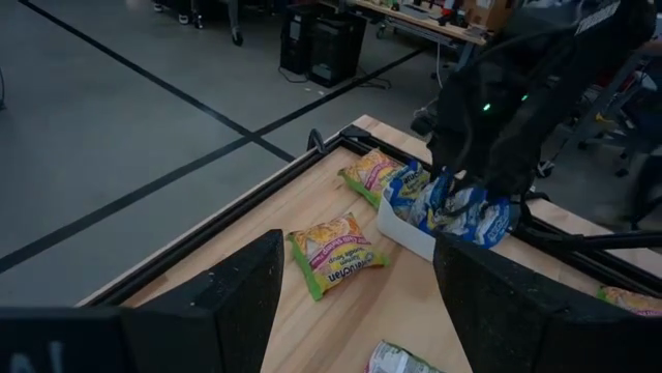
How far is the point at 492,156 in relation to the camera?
455 mm

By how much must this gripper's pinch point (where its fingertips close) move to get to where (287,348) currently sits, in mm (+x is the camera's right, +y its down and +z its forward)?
(-72, 193, 336)

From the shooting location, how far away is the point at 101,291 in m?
0.443

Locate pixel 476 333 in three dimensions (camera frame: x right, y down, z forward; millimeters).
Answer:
(35, 35, 82)

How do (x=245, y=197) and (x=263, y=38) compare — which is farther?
(x=263, y=38)

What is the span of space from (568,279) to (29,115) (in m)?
2.810

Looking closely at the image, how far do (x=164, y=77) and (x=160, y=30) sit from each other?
112.6cm

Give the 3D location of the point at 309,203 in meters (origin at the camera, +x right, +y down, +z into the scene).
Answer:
(-0.046, 0.028, 0.661)

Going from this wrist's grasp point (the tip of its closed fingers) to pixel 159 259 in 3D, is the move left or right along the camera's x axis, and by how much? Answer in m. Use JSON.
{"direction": "left", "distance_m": 0.268}

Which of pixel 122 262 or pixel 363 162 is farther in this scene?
pixel 122 262

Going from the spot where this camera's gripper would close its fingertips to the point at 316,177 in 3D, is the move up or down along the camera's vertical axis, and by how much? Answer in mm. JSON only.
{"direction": "up", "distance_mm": 44}

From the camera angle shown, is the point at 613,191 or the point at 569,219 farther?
the point at 613,191

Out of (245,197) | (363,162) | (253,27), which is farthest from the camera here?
(253,27)

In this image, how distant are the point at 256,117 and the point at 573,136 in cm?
254.1

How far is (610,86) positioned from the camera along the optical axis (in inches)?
95.56

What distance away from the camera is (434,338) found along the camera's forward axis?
49.1cm

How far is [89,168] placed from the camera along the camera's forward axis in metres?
1.811

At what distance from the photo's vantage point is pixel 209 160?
2047 millimetres

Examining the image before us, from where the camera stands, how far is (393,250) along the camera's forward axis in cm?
60.5

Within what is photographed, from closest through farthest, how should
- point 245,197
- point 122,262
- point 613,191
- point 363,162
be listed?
point 245,197 → point 363,162 → point 122,262 → point 613,191

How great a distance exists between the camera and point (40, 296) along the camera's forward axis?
49.43 inches

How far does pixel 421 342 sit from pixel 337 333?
0.124 m

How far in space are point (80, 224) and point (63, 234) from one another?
0.076 meters

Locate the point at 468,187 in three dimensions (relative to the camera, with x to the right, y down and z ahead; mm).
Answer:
(207, -4, 512)

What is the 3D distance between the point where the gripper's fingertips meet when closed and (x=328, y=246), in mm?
433

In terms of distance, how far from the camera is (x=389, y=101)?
3.140 meters

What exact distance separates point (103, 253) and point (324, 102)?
2.012 m
